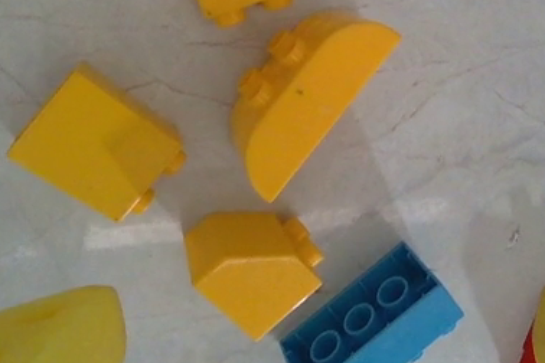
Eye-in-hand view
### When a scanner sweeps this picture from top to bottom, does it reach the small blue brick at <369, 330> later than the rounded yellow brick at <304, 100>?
yes

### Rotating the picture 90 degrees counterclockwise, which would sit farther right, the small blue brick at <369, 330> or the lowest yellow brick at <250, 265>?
the small blue brick

